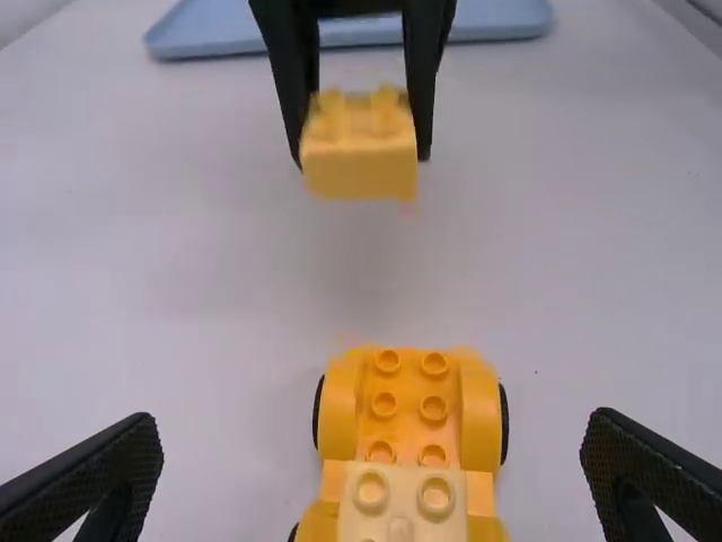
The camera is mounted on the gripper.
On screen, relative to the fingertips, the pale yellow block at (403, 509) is lower.
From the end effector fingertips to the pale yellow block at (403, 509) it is 2.8 cm.
